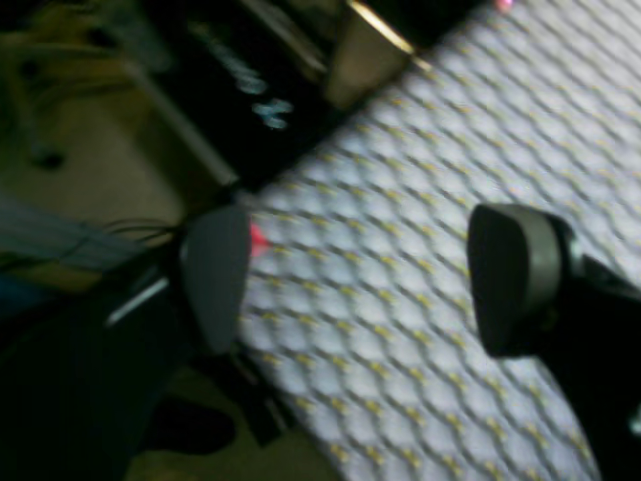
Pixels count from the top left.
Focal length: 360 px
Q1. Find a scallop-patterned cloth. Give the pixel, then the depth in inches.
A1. [532, 119], 11.5 inches

